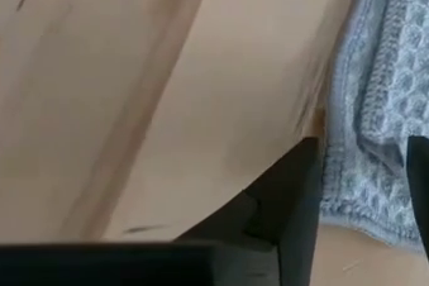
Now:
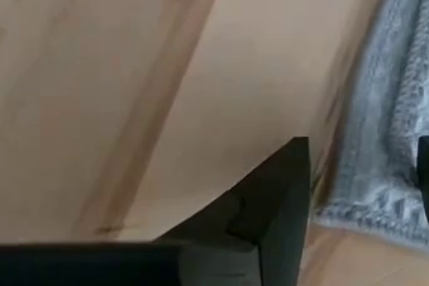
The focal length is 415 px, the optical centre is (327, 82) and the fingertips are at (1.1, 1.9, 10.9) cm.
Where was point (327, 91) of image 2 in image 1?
[299, 93]
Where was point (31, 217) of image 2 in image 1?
[25, 215]
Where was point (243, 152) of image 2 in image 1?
[227, 152]
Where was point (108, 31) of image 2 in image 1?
[97, 41]
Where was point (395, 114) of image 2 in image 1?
[363, 115]
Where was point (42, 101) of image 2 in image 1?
[37, 106]
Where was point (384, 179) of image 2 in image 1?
[363, 175]
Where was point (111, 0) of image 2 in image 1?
[101, 14]
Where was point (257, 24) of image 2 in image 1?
[236, 34]
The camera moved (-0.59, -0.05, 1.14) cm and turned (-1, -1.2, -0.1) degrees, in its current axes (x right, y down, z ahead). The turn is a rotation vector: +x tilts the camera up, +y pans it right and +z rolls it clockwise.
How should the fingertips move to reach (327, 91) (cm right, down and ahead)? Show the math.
Match in image 1: (299, 93)
Lens distortion: small
Corrected for the turn = (299, 93) rotated by (1, 1.2, 0.1) degrees = (308, 86)
Shift in x = 308 - 327 = -19 px
Pixels from centre = 308 - 327 = -19 px
Depth = (focal length * move right - pixels from centre * move ahead) / shift = (415 * (-0.59) - (-19) * 1.14) / (-19) = (-244.85 - (-21.66)) / (-19) = -223.19 / (-19) = 11.7 cm
Right of the camera = (x - centre x) * depth / focal length = (327 - 327) * 11.7 / 415 = 0.0 cm
Down from the camera = (y - centre y) * depth / focal length = (91 - 82) * 11.7 / 415 = 0.3 cm
Offset = (right, down, depth) - fingertips = (0.0, 0.3, 11.7) - (1.1, 1.9, 10.9) = (-1.1, -1.6, 0.8) cm
Between the fingers? maybe
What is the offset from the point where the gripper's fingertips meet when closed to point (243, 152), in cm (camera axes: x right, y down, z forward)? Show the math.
Match in image 1: (227, 152)
Lens distortion: small
Corrected for the turn = (227, 152) rotated by (1, 1.2, 0.1) degrees = (236, 144)
Shift in y = 144 - 152 = -8 px, too small to triangulate
Depth by eye ≈ 11.0 cm
Right of the camera = (x - centre x) * depth / focal length = (243 - 327) * 11.0 / 415 = -2.2 cm
Down from the camera = (y - centre y) * depth / focal length = (152 - 82) * 11.0 / 415 = 1.9 cm
Offset = (right, down, depth) - fingertips = (-2.2, 1.9, 11.0) - (1.1, 1.9, 10.9) = (-3.3, 0.0, 0.1) cm
Between the fingers? maybe
